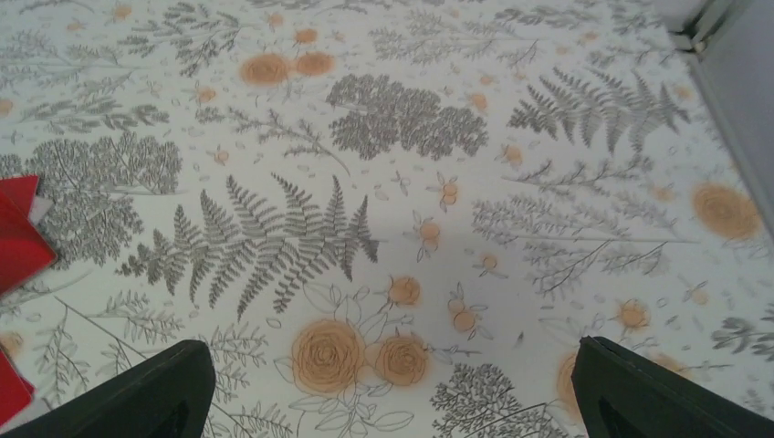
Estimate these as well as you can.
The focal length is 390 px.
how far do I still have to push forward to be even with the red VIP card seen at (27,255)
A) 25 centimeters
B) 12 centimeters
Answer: B
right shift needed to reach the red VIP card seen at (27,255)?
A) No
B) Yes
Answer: A
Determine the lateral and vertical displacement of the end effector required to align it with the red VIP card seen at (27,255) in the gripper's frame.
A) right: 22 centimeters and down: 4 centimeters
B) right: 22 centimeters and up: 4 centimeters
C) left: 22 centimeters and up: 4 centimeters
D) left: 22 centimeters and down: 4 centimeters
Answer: D
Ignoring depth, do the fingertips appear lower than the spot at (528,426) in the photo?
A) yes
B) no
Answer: B
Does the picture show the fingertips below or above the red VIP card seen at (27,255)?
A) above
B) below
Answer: B
